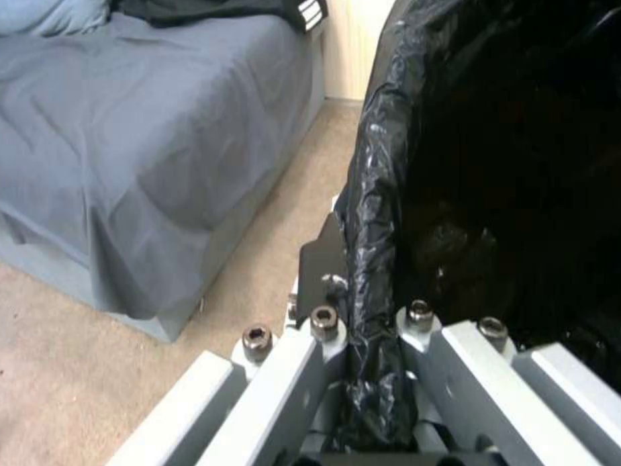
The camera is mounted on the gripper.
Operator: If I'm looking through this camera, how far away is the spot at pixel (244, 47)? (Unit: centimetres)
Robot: About 63.0 cm.
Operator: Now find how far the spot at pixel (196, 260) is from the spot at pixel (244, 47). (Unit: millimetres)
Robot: About 325 mm.
